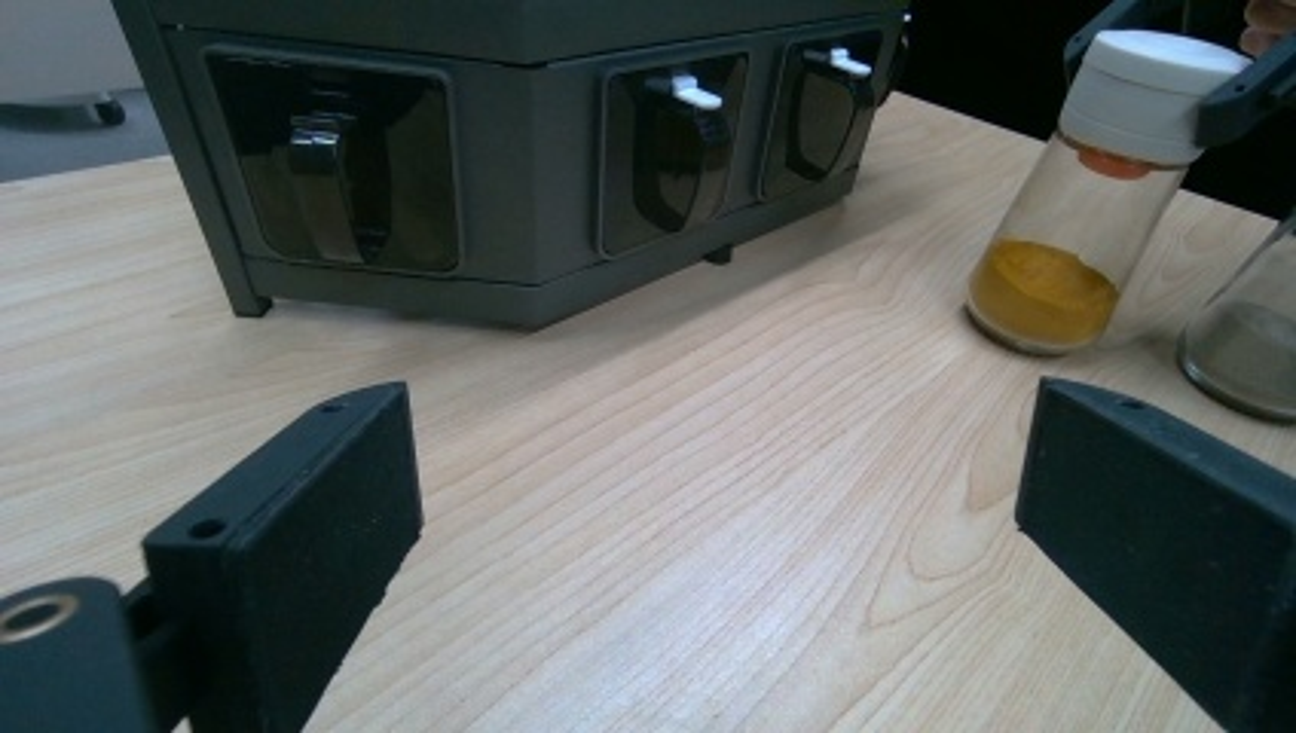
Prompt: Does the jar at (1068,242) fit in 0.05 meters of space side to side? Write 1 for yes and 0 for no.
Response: 0

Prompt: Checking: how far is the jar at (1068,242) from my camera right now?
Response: 0.332 meters

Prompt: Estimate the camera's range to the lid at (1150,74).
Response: 0.283 meters

